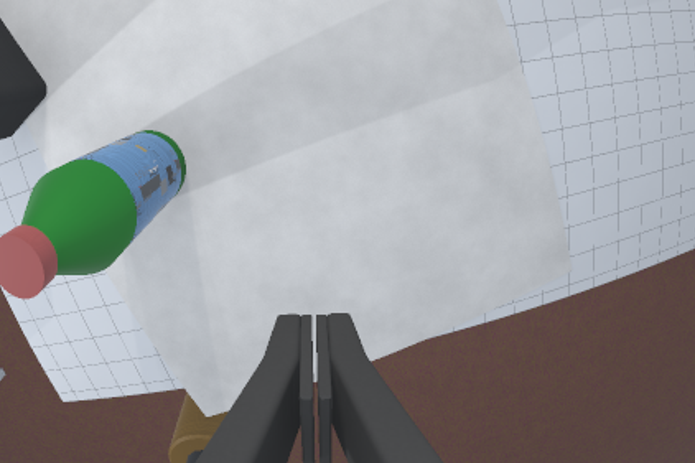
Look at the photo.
gripper tip distance to the bottle at (88,211) = 6 inches
the spot at pixel (475,0) left/right from fingers = 5 inches to the right
the spot at pixel (15,178) horizontal offset from tool tip = 11 inches to the left
